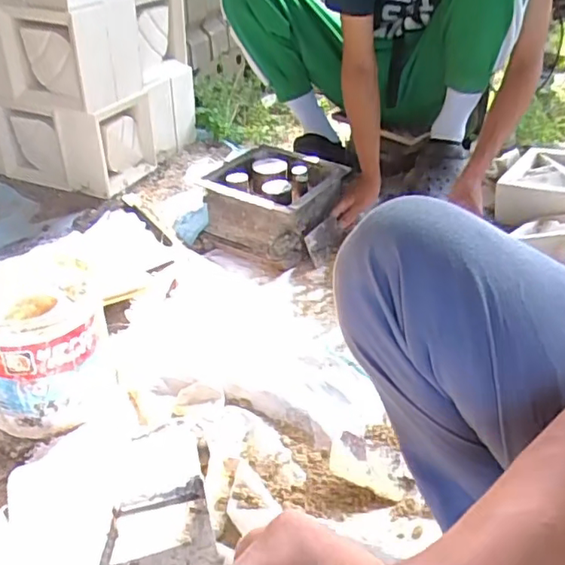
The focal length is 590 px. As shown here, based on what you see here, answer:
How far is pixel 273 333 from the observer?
97.6 cm

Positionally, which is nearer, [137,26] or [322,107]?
[137,26]

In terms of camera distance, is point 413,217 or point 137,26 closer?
point 413,217

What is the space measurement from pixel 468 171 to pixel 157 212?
0.67 metres

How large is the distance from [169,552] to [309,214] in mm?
701

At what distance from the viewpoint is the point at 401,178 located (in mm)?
1454

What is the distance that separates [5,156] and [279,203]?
2.292 ft

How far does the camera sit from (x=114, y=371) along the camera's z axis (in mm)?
884

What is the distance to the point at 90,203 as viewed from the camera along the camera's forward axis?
128.6 centimetres

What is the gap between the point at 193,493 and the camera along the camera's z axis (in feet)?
2.04

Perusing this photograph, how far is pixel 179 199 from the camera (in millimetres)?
1342

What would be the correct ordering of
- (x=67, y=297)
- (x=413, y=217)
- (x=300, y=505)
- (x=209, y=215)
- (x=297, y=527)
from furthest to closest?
(x=209, y=215) > (x=67, y=297) > (x=300, y=505) > (x=413, y=217) > (x=297, y=527)

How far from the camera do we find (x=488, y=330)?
39.3 cm

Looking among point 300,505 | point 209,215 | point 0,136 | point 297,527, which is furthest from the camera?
point 0,136

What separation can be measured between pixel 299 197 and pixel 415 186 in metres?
0.33

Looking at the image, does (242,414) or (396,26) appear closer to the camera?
(242,414)

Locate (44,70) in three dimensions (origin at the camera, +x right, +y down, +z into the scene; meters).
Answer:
(-0.472, -0.419, 1.159)

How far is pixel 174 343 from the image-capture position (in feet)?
3.09

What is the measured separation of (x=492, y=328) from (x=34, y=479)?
1.761 ft

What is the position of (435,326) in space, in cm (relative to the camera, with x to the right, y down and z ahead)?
(10.4, 3.0, 39.8)

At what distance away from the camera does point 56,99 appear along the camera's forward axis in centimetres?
118.8

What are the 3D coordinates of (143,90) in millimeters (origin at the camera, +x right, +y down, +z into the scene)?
(-318, -440, 1339)

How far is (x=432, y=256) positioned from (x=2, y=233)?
1009 mm
